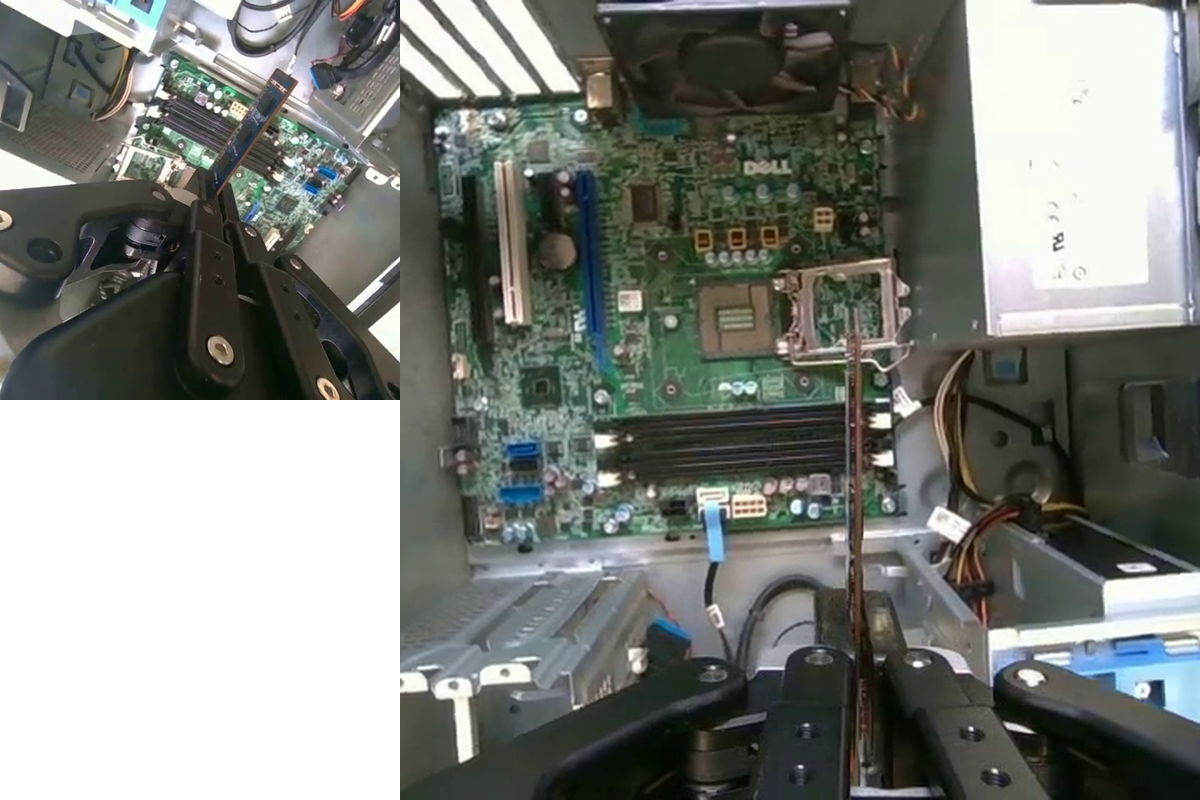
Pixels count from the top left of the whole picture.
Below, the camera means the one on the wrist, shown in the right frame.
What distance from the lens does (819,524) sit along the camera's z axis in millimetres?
385

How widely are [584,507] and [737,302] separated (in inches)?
5.65

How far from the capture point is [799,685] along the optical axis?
10.4 centimetres

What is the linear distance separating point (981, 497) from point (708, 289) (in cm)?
19.3

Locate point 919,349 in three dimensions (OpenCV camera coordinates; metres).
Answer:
(0.062, -0.027, 0.345)

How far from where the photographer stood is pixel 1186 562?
249mm

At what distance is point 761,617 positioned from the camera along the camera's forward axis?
37.9 centimetres

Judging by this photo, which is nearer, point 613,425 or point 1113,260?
point 1113,260

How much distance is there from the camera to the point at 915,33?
0.29 m

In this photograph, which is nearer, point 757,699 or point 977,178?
point 757,699

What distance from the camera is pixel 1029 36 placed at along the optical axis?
9.16 inches

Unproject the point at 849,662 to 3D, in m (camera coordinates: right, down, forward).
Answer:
(0.009, 0.046, 0.116)

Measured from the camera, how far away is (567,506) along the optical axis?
36.9 cm

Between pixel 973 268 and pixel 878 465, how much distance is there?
0.522ft

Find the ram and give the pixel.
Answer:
(856, 483)

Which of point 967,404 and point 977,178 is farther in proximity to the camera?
point 967,404

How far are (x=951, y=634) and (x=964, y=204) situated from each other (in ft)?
0.59

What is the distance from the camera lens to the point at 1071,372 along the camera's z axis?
1.278ft
